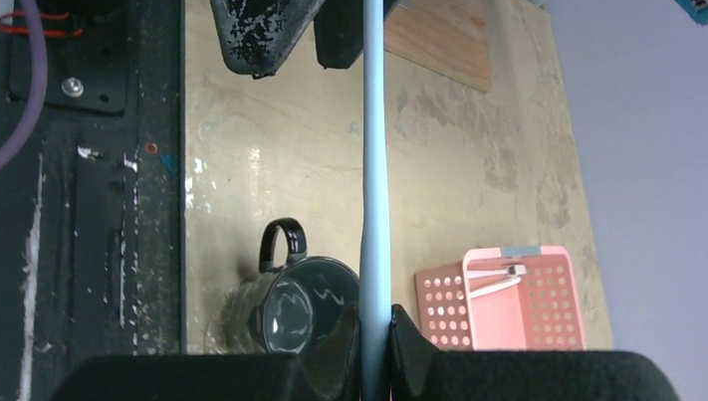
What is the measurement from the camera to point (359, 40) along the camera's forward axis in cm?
16.2

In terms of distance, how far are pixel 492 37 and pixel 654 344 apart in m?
0.575

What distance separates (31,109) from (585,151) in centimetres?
81.6

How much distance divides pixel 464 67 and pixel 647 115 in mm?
354

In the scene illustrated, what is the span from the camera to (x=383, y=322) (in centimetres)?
11.9

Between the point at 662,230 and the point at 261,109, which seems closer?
the point at 261,109

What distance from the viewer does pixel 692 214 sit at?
64.3 centimetres

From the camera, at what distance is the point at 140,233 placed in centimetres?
34.2

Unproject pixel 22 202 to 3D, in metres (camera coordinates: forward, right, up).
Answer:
(0.300, -0.220, -0.001)

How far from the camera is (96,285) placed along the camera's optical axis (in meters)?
0.316

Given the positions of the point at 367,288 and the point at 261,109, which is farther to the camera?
the point at 261,109

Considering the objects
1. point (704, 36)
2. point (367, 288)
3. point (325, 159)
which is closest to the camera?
point (367, 288)

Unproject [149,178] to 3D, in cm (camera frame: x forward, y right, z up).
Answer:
(35.5, -16.2, 1.8)

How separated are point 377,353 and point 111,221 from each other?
286 millimetres

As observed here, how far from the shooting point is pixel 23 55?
0.316m

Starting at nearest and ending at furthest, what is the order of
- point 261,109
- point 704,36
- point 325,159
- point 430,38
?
point 261,109, point 325,159, point 430,38, point 704,36

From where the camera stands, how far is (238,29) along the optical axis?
100 mm

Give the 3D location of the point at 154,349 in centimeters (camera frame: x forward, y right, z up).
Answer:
(33.1, -14.8, -11.1)

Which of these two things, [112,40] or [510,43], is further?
[510,43]

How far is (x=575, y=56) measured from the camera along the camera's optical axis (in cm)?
81.1

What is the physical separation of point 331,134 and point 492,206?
0.890 ft

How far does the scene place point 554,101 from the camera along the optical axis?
0.780m

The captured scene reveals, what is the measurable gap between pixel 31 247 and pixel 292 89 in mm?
260
